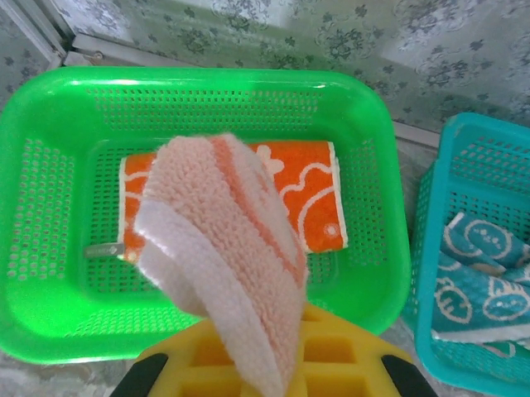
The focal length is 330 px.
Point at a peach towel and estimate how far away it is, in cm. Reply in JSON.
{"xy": [224, 248], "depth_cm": 6.1}
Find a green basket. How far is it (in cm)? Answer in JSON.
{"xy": [50, 206], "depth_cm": 33.1}
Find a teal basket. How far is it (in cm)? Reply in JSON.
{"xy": [468, 152], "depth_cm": 37.4}
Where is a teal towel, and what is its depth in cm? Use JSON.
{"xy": [481, 285], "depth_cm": 35.3}
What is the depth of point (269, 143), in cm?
39.1
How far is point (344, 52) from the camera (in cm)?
35.9
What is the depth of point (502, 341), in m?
0.370
